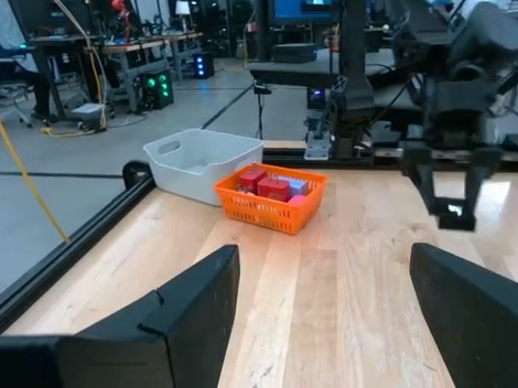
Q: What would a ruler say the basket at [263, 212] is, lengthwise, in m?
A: 0.163m.
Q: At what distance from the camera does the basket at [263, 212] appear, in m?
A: 0.524m.
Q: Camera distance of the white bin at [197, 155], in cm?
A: 76.0cm.
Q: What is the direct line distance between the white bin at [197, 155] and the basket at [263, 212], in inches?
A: 12.0in.
